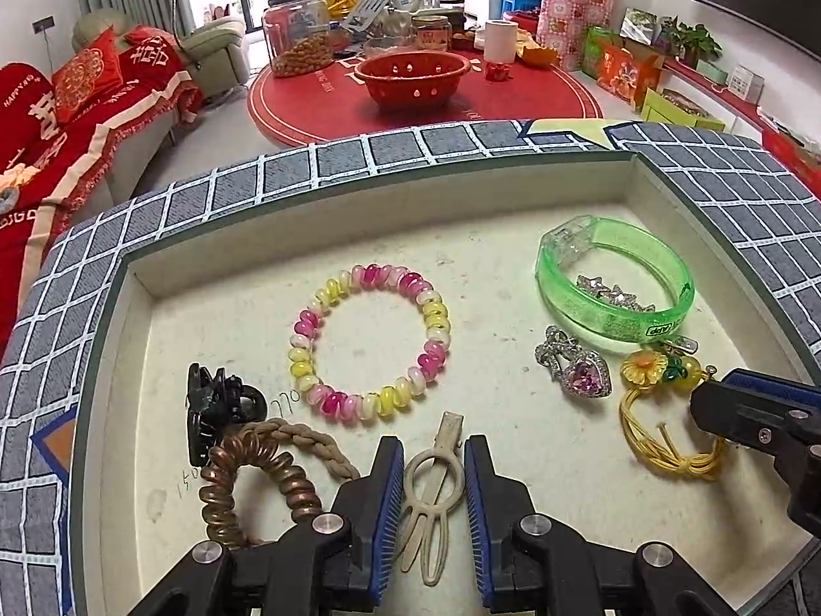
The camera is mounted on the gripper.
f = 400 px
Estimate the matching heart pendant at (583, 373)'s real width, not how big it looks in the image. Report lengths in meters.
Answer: 0.017 m
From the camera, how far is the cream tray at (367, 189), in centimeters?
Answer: 17.4 cm
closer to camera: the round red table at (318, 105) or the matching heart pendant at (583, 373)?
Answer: The matching heart pendant
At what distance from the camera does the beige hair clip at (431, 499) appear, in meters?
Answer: 0.120 m
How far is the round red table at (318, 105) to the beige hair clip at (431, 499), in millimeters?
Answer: 697 mm
